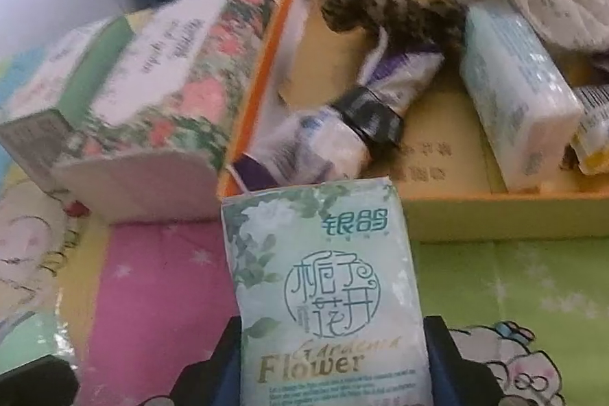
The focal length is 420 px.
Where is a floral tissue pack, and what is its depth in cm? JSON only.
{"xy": [333, 352], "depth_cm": 10.1}
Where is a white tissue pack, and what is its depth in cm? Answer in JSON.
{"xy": [527, 108], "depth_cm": 14.3}
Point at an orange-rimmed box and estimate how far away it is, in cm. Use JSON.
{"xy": [577, 207], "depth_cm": 14.6}
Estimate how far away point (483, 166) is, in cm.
19.2
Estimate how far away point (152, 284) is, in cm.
18.6
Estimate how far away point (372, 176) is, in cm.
19.8
